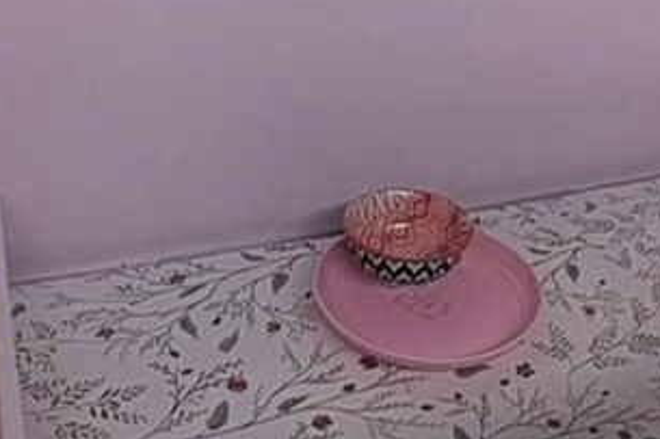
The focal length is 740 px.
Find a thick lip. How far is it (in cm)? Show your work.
Location: (371, 217)
Opposite edges: (342, 225), (472, 225)
Apparent span = 472 - 342 = 130 px
Real span ≈ 11.8 cm
Depth = focal length · real span / apparent span = 740 · 11.8 / 130 = 67.2 cm
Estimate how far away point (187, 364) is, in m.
0.545
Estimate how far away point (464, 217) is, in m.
0.674
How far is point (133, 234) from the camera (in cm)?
65.2
